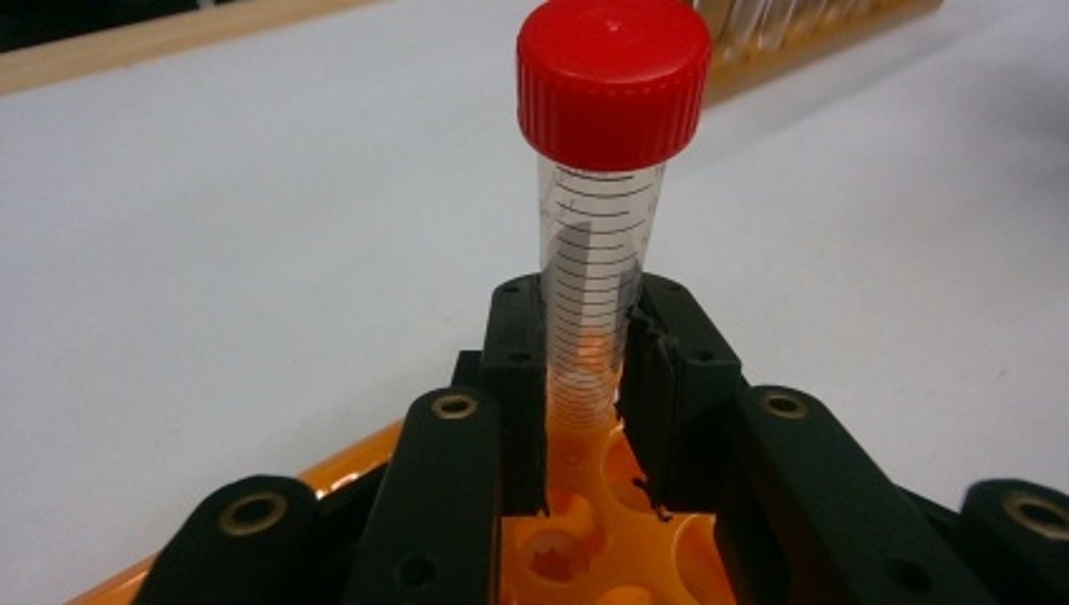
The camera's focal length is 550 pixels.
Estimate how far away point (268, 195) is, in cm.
23.5
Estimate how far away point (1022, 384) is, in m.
0.188
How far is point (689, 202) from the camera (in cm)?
24.0
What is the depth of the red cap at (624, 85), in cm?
6.0
